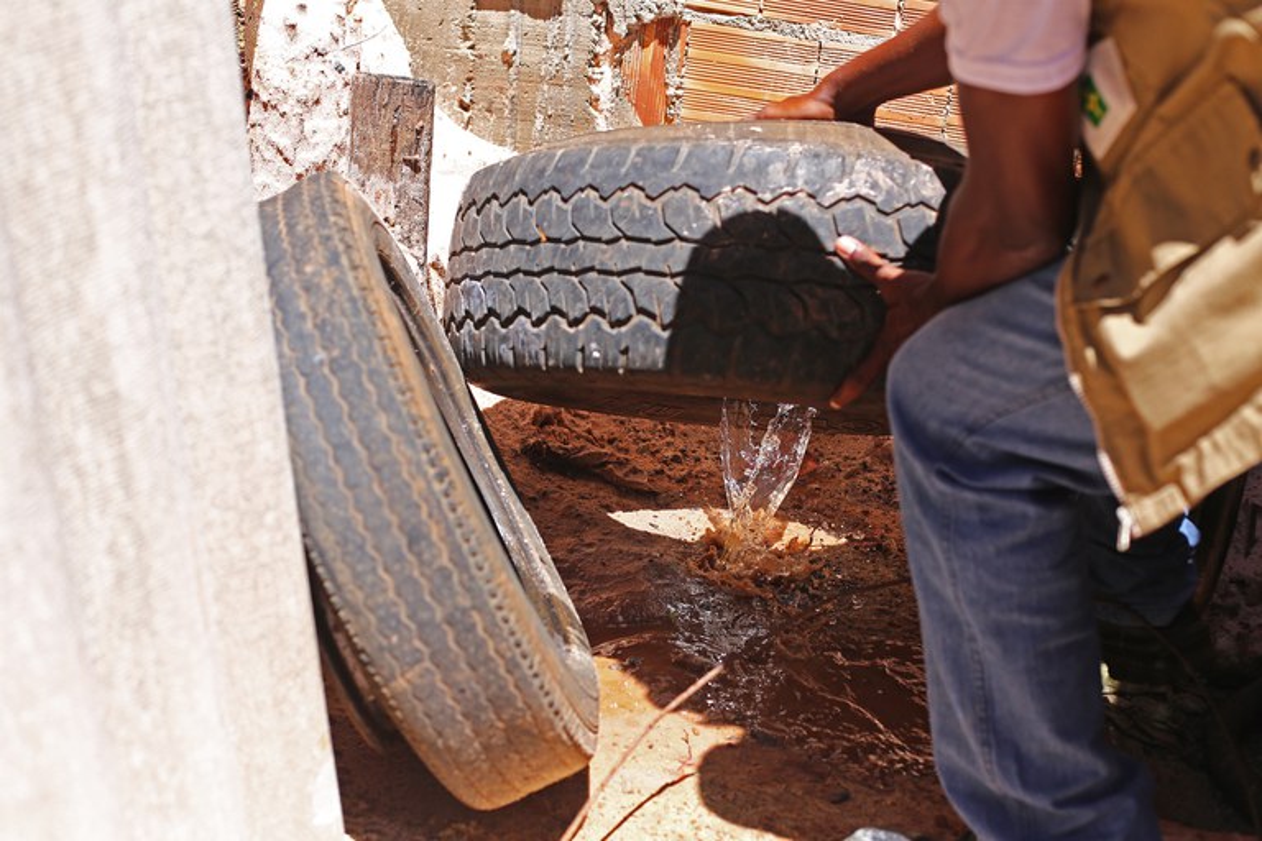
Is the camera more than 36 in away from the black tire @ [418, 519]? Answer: yep
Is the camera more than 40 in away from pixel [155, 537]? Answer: yep
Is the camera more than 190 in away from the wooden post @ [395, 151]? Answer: nope
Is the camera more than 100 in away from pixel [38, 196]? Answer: nope
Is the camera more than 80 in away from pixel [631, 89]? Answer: yep
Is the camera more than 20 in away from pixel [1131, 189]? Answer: yep
